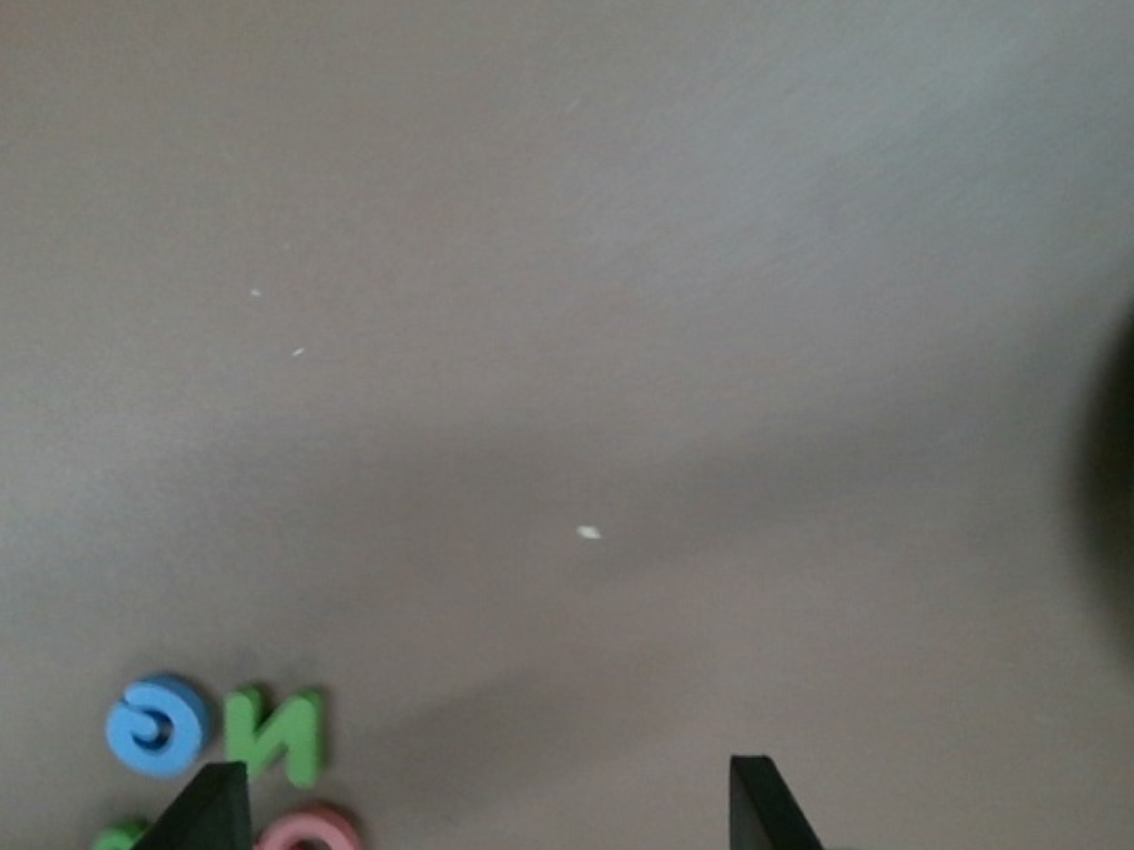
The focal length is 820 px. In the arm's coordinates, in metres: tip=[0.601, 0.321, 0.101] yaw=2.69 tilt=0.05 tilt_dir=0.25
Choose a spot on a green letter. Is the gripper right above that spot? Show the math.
Green letter: pixel (255, 741)
Where the gripper would land: (518, 613)
Offset right in the image ≈ -0.088 m
Offset up in the image ≈ -0.041 m
Image right, in the arm's axes = (cos(yaw), sin(yaw)) = (cos(2.69), sin(2.69)) = (-0.900, 0.436)
Image up, in the arm's axes = (-sin(yaw), cos(yaw)) = (-0.436, -0.900)
Move = offset right × image right + offset up × image up = -0.088 × (-0.900, 0.436) + (-0.041) × (-0.436, -0.900) = (0.097, -0.001) m
Target = tip + move = (0.601, 0.321) + (0.097, -0.001) = (0.698, 0.320) m
Distance to move = √(0.097² + (-0.001)²) = 0.097 m
Lined up (within 0.02 m)? 0.097 ≥ 0.02, so no
